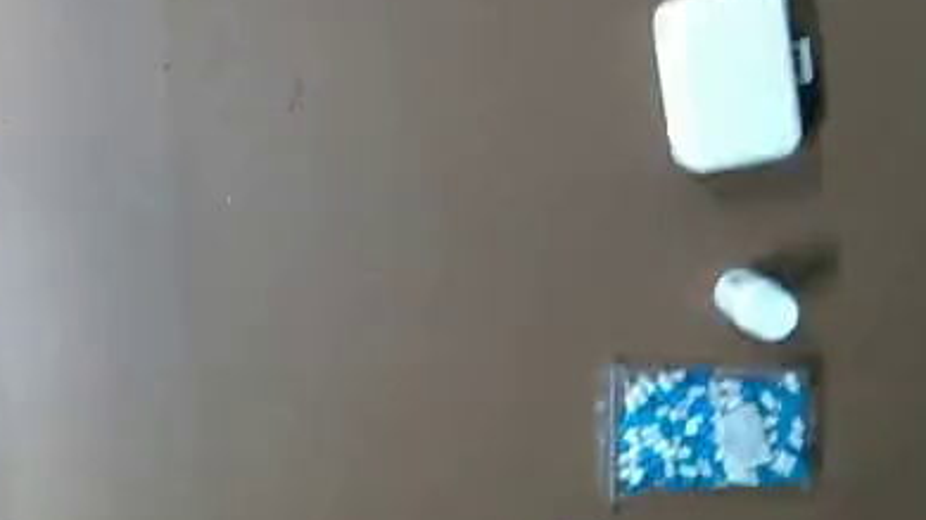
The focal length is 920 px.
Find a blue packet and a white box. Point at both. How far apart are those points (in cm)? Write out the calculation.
Blue packet: pixel (715, 428), depth ≈ 61.5 cm
White box: pixel (725, 77), depth ≈ 55.4 cm
Difference in the image plane ≈ 22.8 cm
Depth difference = 61.5 − 55.4 = 6.1 cm
Distance = √(difference in the image plane² + depth difference²) = √(22.8² + 6.1²) = 23.6 cm
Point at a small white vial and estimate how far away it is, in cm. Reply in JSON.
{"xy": [756, 300], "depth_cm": 56.8}
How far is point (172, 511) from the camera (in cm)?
64.6
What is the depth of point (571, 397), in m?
0.623
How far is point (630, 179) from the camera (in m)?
0.598
